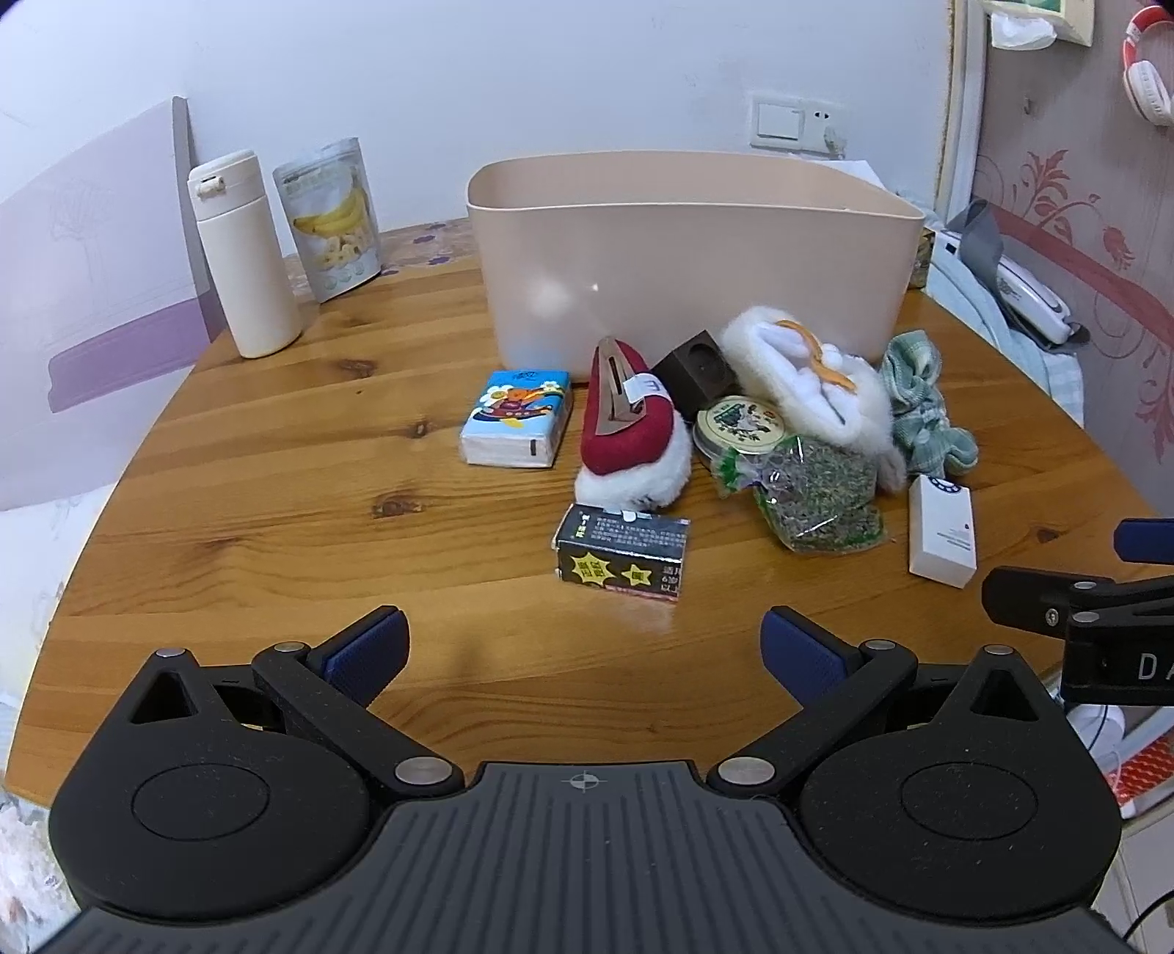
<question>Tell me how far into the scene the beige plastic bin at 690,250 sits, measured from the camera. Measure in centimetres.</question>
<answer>Estimated at 26.5 cm.</answer>
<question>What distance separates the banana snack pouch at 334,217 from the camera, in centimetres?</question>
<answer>The banana snack pouch at 334,217 sits about 46.0 cm away.</answer>
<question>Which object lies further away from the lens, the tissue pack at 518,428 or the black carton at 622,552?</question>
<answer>I think the tissue pack.</answer>
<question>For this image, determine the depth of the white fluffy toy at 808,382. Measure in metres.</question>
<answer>0.241 m.</answer>
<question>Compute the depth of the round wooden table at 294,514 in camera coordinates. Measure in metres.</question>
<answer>The camera is 0.265 m from the round wooden table at 294,514.</answer>
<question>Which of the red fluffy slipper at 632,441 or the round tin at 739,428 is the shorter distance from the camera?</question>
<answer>The closer one is the red fluffy slipper.</answer>
